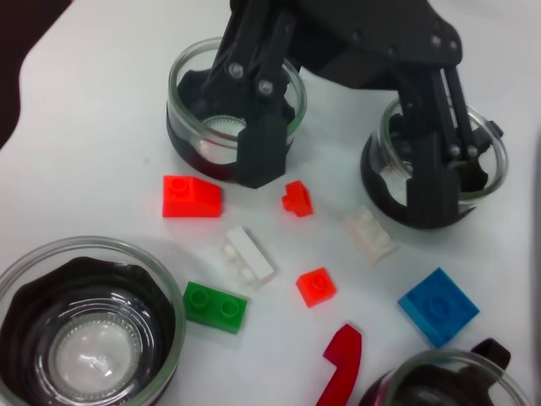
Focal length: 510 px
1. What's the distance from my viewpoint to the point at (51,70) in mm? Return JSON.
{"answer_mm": 314}
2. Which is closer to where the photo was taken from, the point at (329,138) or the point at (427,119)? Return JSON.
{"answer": "point at (427,119)"}
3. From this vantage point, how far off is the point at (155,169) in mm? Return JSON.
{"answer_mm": 293}
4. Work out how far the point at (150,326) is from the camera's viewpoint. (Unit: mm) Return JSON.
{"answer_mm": 231}
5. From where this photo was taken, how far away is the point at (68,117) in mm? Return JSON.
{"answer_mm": 299}
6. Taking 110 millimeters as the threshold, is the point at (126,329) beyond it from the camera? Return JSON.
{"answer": true}
